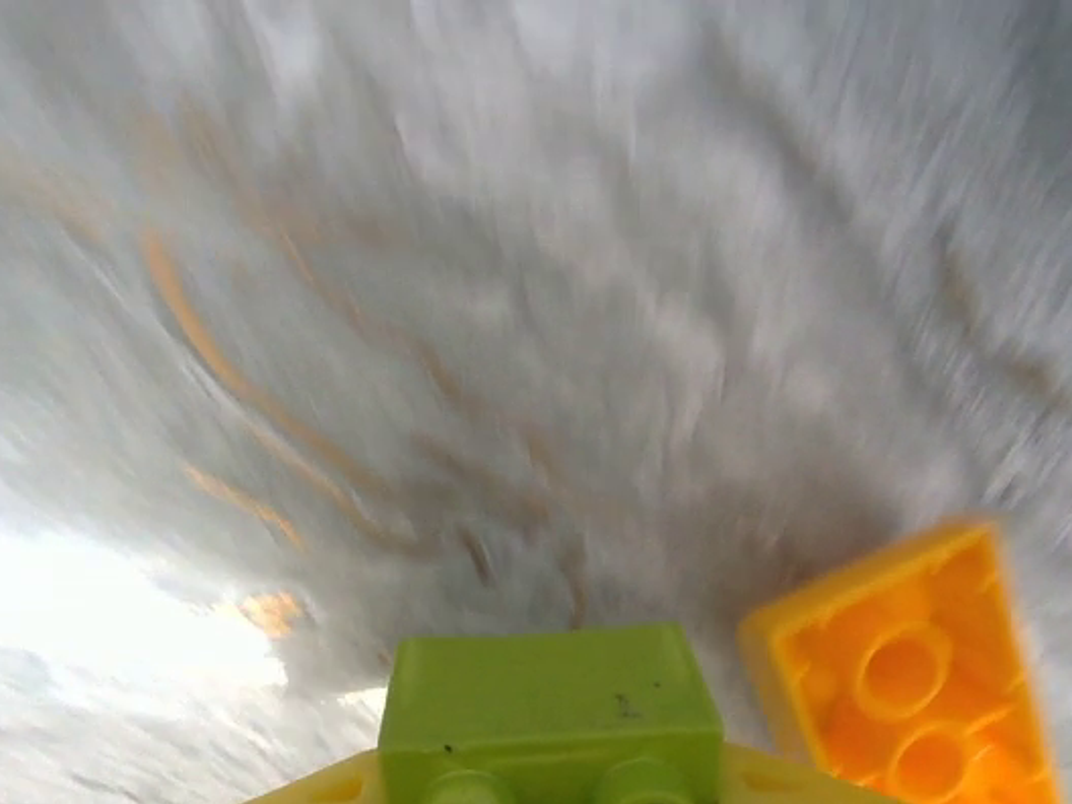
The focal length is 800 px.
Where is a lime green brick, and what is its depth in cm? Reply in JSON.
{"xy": [551, 762], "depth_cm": 7.5}
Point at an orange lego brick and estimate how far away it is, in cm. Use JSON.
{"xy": [886, 668], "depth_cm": 10.3}
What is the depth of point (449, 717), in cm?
8.0
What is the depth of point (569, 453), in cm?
11.0
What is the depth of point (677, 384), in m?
0.110
